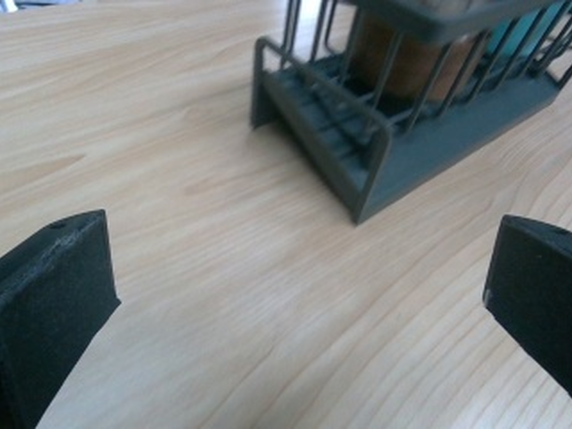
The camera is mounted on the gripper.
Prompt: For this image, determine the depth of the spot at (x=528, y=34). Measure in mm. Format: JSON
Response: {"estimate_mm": 238}

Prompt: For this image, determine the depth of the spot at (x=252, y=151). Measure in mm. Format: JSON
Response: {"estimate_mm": 230}

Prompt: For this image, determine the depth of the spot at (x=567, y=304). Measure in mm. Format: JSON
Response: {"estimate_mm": 74}

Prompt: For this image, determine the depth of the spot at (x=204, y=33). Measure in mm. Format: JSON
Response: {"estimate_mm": 318}

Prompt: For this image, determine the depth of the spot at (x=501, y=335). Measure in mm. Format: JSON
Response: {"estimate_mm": 175}

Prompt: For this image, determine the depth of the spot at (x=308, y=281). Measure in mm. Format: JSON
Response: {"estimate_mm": 178}

